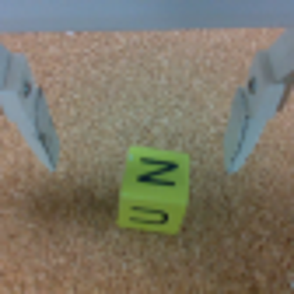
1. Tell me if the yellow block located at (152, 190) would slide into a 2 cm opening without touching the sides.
Nope
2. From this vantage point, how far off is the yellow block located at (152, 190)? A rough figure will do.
19 cm
